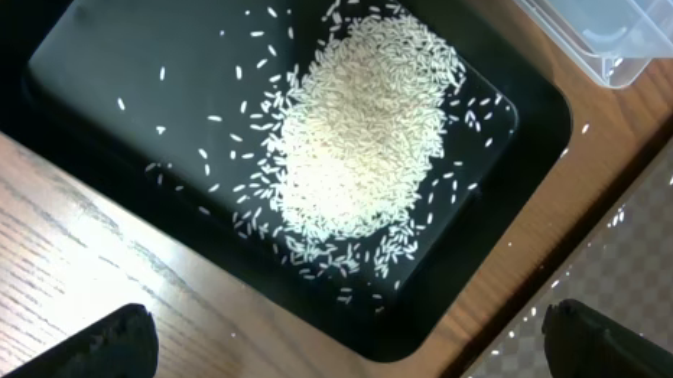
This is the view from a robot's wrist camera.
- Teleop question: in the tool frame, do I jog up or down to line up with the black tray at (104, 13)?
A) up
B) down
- A
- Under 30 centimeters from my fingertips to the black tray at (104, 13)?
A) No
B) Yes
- B
